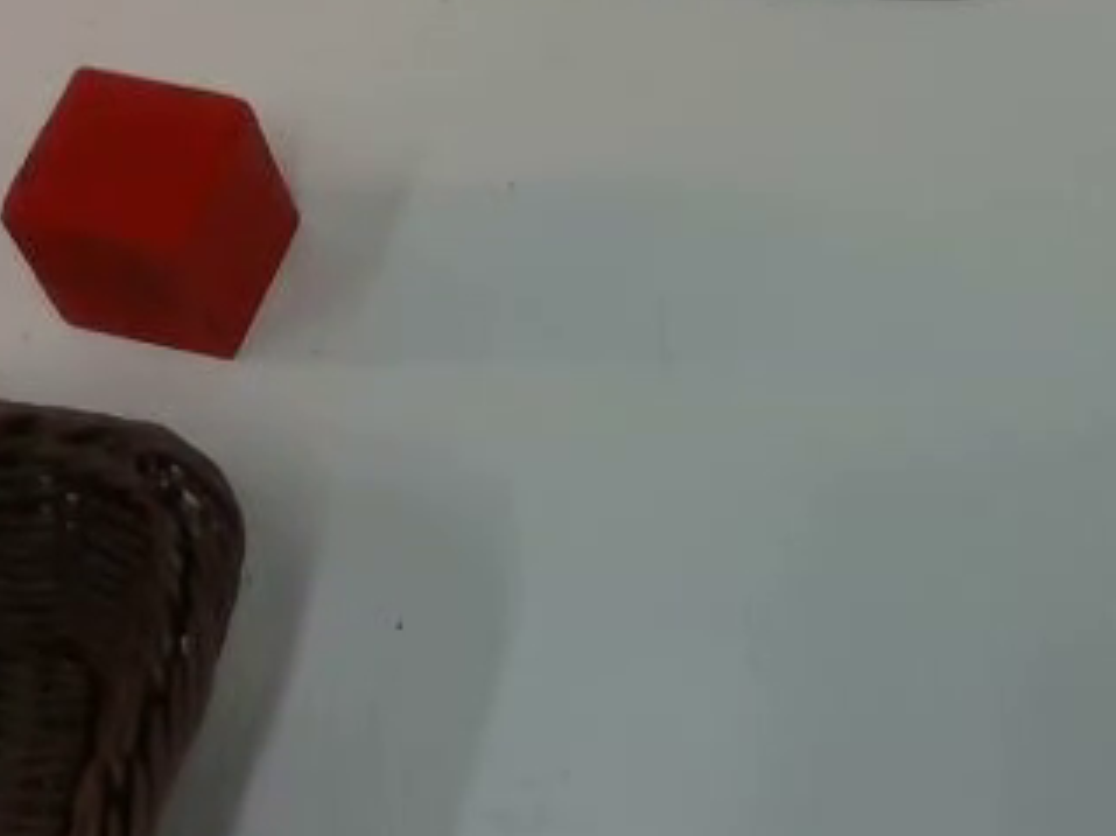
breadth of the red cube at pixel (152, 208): 7 cm
